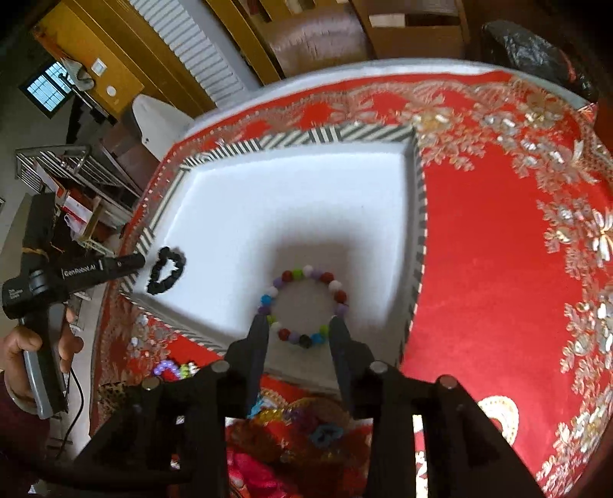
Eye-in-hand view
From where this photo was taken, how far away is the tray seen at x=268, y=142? 253 millimeters
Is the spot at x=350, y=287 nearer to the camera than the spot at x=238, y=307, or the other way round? The spot at x=350, y=287
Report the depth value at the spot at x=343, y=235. 197 millimeters
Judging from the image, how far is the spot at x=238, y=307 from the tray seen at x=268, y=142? 190 millimeters
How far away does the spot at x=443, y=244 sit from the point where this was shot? 161 millimeters
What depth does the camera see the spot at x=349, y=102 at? 282 millimeters
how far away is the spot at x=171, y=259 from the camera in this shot 256 millimeters
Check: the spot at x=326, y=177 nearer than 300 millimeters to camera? Yes
